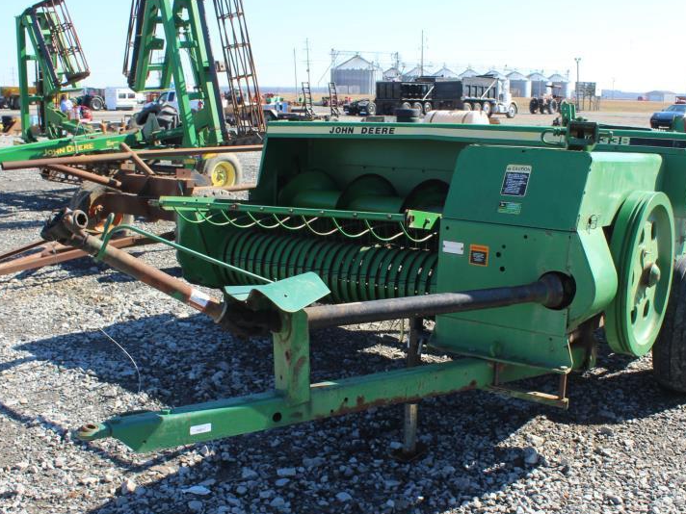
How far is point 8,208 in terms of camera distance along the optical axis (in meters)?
12.2

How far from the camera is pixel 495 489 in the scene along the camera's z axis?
12.0 feet

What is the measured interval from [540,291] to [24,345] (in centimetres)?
371

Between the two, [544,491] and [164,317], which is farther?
[164,317]

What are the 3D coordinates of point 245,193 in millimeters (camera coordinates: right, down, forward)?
(-1325, -855, 11173)

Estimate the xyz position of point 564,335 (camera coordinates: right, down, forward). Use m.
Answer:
(0.98, 0.35, 3.61)

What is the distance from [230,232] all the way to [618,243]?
2.95m

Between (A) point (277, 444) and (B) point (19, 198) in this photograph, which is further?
(B) point (19, 198)

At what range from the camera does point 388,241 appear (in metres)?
5.14

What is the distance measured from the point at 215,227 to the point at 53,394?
5.52 ft

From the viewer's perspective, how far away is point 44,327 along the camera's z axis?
19.7ft

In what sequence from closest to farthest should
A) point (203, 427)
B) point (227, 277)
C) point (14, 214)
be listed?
point (203, 427) < point (227, 277) < point (14, 214)

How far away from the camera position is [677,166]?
468 cm

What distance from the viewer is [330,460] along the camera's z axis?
392 cm

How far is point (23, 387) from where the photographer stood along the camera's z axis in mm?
4841

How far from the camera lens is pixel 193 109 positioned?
12971 mm

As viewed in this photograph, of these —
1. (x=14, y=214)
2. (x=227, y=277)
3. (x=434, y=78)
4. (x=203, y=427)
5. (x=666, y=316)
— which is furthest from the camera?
(x=434, y=78)

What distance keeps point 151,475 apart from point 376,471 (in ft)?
3.38

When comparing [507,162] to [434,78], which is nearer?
[507,162]

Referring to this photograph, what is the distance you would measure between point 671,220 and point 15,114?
41155 mm

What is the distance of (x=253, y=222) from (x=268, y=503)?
7.98ft

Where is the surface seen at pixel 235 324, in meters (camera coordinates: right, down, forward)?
(-0.37, 0.23, 2.83)

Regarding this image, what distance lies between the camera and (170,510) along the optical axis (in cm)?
345
